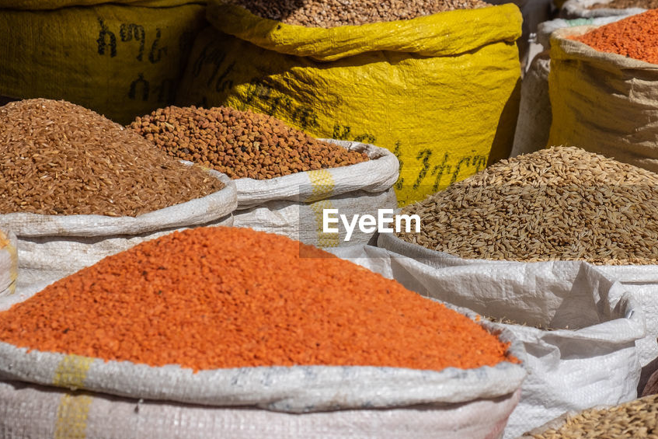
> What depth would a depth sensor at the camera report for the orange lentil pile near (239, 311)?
approx. 1.39 m
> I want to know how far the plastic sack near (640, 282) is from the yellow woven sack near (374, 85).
approx. 0.55 m
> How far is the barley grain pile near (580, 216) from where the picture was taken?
approx. 1.78 m
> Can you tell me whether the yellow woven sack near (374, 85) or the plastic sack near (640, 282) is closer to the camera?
the plastic sack
